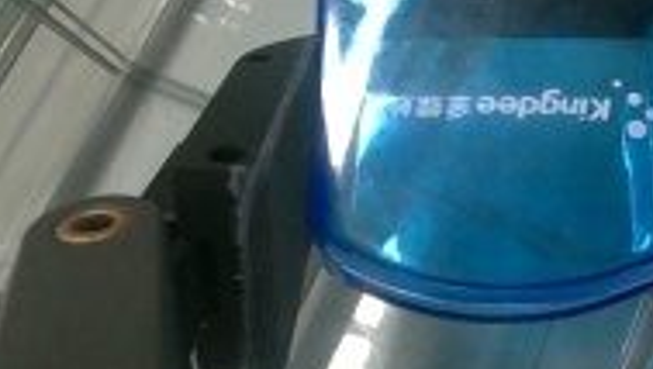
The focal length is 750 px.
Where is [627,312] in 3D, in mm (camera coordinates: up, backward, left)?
(-25, -139, -58)

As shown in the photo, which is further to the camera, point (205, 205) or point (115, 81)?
point (115, 81)

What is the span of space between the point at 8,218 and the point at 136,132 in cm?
3.2

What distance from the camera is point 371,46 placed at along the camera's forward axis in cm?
10.2

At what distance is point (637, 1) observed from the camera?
0.096 meters

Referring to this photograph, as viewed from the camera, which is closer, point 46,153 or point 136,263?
point 136,263

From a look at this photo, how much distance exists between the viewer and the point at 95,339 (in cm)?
6.5

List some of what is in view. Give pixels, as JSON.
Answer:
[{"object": "clear blue plastic case", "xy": [513, 112]}]

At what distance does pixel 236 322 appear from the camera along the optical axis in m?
0.085

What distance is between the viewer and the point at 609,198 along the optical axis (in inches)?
3.65

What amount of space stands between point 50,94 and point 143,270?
0.120 meters

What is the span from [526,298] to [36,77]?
0.133 m

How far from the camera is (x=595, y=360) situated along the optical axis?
138 millimetres

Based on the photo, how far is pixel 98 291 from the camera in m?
0.070

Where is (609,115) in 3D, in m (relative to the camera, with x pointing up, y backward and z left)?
(0.009, -0.094, -0.037)

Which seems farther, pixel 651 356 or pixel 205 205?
pixel 651 356

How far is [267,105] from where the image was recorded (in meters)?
0.092

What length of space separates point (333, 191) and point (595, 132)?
0.035 metres
